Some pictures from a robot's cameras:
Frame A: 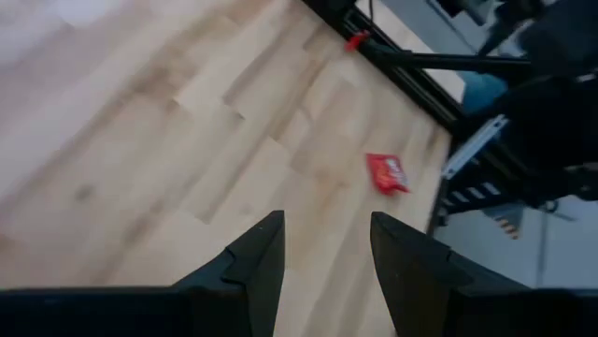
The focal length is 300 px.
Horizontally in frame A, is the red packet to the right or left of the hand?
right
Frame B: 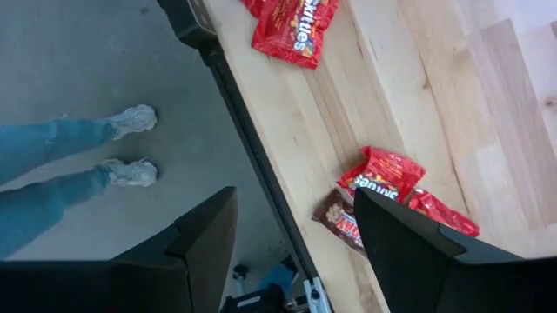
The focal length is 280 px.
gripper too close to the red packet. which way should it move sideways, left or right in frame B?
left
